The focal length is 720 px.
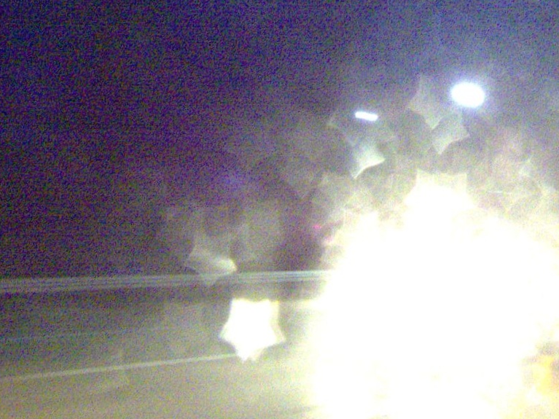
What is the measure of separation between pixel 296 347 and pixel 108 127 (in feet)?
105

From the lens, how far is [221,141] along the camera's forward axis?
6116cm

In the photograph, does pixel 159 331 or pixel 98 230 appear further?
pixel 98 230

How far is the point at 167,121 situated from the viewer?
46.7m

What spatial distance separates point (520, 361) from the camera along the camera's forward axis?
9.02m

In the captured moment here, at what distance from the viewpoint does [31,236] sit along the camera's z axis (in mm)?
64577

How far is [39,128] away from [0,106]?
278 inches

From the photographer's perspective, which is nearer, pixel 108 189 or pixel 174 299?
pixel 174 299

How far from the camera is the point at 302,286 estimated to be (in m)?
20.6

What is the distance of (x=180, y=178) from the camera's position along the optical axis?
4685 cm

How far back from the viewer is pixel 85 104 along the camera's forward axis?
4703 centimetres

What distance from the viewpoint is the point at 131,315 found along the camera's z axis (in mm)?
16874

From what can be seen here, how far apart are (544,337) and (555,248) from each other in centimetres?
113

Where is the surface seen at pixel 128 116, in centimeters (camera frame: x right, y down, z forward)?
(-968, -572, 4845)

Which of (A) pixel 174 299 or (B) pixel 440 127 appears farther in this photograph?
(A) pixel 174 299

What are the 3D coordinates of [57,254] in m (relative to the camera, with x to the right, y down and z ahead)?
(-12.32, 2.45, 41.71)

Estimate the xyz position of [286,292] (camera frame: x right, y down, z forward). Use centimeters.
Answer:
(20, 225, 2020)

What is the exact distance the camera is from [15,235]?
64.6m

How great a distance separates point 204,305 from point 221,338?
650 centimetres

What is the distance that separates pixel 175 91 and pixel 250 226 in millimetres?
12942

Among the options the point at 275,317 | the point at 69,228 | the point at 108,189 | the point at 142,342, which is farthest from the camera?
the point at 69,228

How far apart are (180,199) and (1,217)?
57.1 ft

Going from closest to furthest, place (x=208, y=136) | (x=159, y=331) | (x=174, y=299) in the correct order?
(x=159, y=331), (x=174, y=299), (x=208, y=136)
